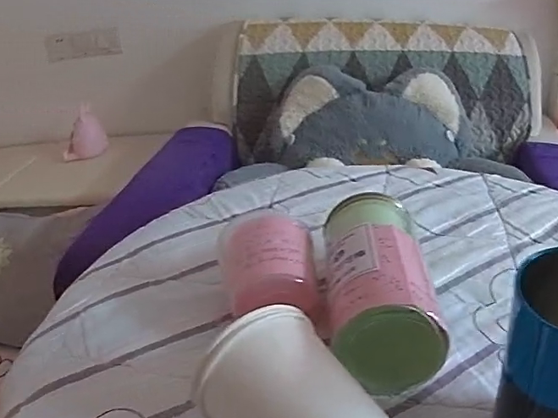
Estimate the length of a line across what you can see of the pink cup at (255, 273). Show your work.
True size ≈ 5.8 cm
Endpoints: (223, 279), (314, 263)
Size in pixels = √((314 − 223)² + (279 − 263)²) = 92 px
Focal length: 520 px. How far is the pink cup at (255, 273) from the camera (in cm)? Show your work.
Distance from the camera = focal length × true size ÷ size in pixels = 520 × 5.8 ÷ 92 = 32.8 cm
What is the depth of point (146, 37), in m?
1.216
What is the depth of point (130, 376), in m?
0.298
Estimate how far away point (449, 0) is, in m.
1.114
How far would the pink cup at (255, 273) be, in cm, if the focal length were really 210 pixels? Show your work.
Distance from the camera = focal length × true size ÷ size in pixels = 210 × 5.8 ÷ 92 = 13.2 cm
